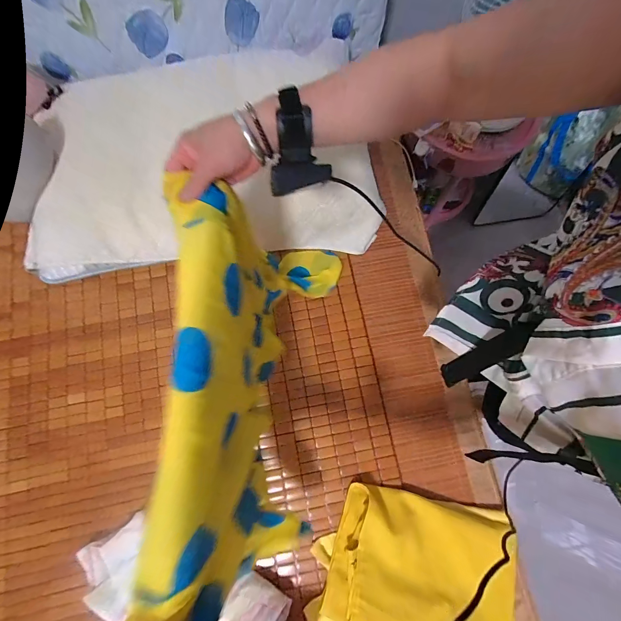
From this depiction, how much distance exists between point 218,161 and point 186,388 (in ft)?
0.771

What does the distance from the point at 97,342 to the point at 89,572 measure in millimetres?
392

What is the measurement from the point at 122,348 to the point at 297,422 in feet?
1.246

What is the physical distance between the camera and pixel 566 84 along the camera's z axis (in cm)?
23.2

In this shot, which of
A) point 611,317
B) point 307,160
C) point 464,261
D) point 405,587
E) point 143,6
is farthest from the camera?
point 464,261

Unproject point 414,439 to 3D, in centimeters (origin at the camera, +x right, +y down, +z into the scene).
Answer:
(19.7, 24.4, 59.1)

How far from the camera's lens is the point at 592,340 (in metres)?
0.196

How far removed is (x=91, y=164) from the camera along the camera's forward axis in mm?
579

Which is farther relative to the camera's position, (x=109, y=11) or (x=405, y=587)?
(x=109, y=11)

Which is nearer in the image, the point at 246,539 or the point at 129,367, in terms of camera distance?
the point at 246,539

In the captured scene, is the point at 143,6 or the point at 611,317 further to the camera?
the point at 143,6

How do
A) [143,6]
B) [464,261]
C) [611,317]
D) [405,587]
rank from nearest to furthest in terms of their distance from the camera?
[611,317] → [405,587] → [143,6] → [464,261]

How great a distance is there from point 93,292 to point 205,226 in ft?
1.553

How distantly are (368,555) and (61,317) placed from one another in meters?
0.727

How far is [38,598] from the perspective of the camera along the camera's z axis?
0.525m

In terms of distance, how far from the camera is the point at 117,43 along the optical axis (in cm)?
61.8

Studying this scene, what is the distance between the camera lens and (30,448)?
1.907 feet

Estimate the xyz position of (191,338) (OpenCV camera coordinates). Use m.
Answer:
(-0.116, 0.027, 0.306)

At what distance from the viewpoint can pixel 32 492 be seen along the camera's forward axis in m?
0.566

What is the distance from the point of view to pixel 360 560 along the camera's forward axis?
19.97 inches

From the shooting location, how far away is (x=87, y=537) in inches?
21.64

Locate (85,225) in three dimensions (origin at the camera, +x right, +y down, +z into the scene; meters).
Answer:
(-0.412, -0.155, 0.573)

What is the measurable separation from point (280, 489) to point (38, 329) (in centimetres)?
57.8
